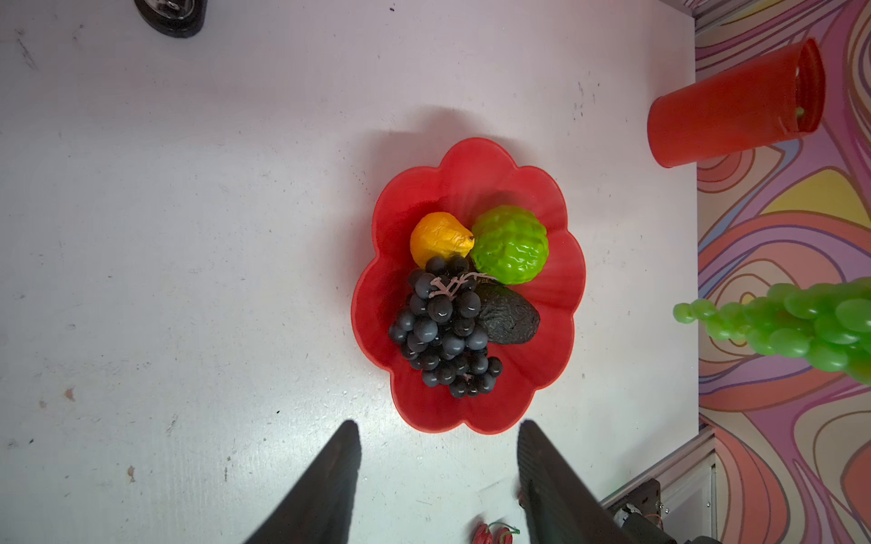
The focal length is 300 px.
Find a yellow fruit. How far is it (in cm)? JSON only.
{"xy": [440, 235], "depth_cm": 25.6}
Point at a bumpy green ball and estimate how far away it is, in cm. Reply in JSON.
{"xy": [509, 254], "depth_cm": 27.4}
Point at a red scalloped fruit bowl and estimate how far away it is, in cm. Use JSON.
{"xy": [476, 180], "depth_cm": 29.9}
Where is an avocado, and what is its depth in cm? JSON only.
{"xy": [509, 318], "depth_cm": 28.1}
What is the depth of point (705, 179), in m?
0.579
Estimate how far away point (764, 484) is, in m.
0.546
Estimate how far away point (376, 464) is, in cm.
29.0
